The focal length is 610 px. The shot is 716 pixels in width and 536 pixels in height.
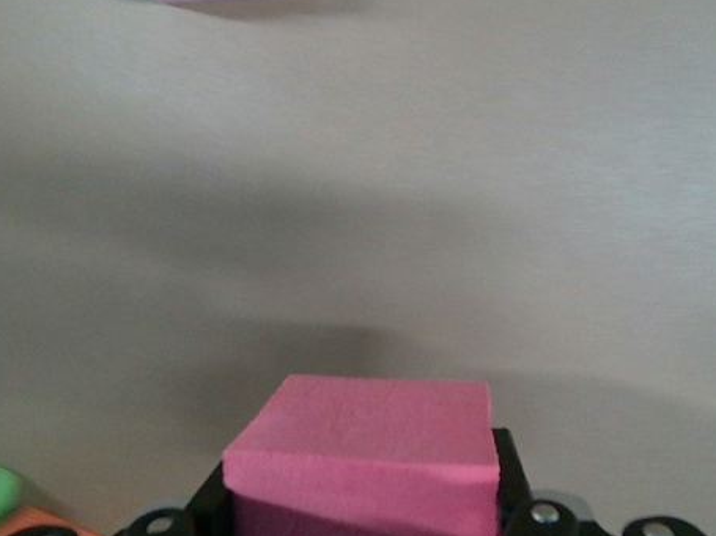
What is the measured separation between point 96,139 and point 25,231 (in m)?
0.055

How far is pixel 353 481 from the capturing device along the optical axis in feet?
0.407

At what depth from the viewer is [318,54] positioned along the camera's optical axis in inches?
9.96

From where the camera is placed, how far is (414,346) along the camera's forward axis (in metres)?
0.259

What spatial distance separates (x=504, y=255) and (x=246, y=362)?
12.1 centimetres

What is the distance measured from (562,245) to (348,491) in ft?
0.507

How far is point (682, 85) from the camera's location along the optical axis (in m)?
0.225

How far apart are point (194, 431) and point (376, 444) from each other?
0.566 feet

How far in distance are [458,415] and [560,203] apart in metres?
0.125

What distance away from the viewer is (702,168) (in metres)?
0.227

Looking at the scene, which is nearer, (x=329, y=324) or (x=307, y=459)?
(x=307, y=459)

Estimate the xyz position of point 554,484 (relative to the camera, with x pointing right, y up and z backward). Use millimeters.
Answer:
(83, -91, -254)

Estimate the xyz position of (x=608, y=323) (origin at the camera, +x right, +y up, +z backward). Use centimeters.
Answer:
(10.2, -2.3, -24.2)

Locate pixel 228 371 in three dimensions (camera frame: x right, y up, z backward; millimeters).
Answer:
(-56, -45, -276)

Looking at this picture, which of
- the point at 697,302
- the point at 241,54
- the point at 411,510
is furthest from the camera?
the point at 241,54

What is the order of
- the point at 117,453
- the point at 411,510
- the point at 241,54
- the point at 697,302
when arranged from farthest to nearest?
the point at 117,453, the point at 241,54, the point at 697,302, the point at 411,510

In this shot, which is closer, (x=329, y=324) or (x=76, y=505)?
(x=329, y=324)

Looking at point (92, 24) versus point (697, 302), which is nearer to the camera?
point (697, 302)

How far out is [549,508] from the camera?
11.4cm

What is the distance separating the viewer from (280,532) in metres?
0.128

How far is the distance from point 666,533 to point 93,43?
0.280 metres

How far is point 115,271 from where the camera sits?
0.282 metres

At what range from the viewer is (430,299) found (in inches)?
10.05
